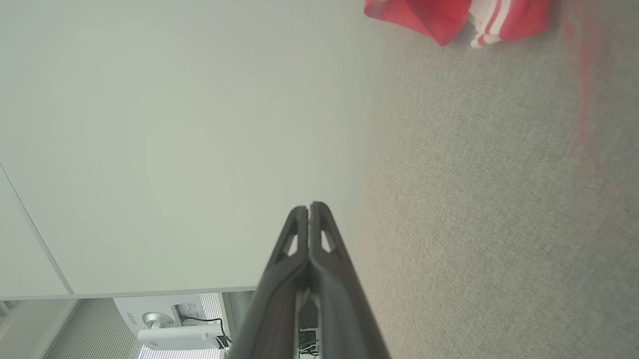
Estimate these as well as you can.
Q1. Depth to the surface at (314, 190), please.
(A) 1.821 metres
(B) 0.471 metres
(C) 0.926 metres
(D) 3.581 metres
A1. C

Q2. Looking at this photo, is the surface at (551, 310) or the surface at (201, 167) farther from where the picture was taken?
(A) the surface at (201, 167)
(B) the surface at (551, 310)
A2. A

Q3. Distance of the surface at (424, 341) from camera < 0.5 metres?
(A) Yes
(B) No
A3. A

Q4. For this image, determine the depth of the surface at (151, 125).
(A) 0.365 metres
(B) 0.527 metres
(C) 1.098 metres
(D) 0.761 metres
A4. D

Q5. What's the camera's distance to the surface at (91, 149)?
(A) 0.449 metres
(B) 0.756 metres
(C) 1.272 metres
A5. B

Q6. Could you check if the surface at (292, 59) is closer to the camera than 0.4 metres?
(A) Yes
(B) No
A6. B

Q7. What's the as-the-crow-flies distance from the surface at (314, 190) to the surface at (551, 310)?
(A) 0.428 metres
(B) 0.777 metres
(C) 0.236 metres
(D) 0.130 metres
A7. B

